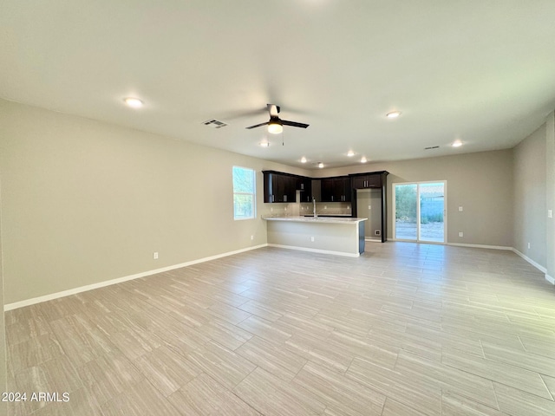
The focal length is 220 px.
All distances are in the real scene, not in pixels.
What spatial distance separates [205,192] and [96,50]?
11.6 ft

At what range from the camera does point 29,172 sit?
3088mm

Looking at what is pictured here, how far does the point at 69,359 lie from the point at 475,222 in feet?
29.4

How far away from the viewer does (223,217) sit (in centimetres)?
580

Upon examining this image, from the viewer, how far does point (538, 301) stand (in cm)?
299

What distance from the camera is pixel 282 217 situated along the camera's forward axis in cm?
720

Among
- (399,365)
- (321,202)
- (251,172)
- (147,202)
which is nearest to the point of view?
(399,365)

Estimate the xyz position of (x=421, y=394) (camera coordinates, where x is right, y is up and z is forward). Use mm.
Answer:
(1032, -1344, 1585)

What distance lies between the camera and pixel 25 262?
305 centimetres

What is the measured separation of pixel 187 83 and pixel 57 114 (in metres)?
2.37

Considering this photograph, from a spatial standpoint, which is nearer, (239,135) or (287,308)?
(287,308)

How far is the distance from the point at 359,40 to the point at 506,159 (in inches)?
272

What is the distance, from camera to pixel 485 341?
216 cm

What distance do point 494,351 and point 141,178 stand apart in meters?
5.44

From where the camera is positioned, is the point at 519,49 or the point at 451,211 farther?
the point at 451,211

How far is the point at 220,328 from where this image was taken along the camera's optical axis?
2.45 meters

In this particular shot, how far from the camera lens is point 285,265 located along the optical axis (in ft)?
15.9

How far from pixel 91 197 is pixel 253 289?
10.1ft

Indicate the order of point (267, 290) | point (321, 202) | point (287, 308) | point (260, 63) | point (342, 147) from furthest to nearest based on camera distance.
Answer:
point (321, 202)
point (342, 147)
point (267, 290)
point (287, 308)
point (260, 63)

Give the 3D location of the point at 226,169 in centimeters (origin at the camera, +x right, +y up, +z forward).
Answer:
(-136, 103, 590)

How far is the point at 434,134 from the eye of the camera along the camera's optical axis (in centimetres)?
464

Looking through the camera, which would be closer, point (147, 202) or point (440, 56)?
point (440, 56)

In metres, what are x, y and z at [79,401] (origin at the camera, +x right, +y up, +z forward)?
(-1.41, -1.38, 1.57)
